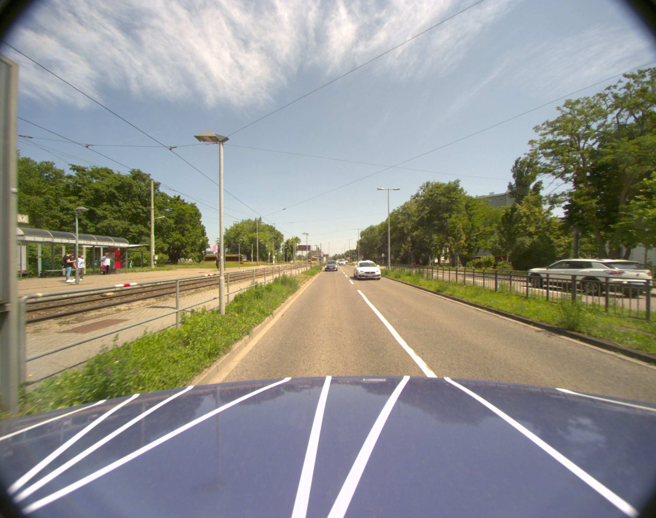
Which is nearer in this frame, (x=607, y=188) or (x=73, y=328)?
(x=73, y=328)

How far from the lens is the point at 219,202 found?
16.3 feet

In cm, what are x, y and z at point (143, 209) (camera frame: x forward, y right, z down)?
(3534, -2854, -802)

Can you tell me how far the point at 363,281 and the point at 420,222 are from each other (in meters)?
30.2

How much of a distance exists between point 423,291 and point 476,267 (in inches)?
1149

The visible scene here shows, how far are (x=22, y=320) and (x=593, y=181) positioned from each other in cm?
3544

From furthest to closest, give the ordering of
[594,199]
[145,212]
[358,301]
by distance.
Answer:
1. [145,212]
2. [594,199]
3. [358,301]

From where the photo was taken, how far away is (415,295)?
1061cm

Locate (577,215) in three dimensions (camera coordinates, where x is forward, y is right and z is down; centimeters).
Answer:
(1902, 2054, -377)

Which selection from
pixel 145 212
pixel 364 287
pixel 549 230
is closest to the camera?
pixel 364 287

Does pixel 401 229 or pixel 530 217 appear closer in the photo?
pixel 530 217

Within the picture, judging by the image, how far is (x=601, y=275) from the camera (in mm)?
9708

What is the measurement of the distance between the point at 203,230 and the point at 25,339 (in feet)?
188

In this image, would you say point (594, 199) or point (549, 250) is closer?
point (594, 199)

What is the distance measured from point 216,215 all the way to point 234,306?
258cm

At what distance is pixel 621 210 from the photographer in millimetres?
16920

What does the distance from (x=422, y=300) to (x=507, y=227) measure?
19.0 m

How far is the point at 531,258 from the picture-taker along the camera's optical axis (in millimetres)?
24357

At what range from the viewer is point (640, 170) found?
54.0 feet

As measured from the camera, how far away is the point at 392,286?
14.0m

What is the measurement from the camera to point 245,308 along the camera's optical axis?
623cm

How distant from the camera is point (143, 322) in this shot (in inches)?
203

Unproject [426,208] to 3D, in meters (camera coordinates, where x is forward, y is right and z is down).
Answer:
(48.26, 20.33, -11.17)
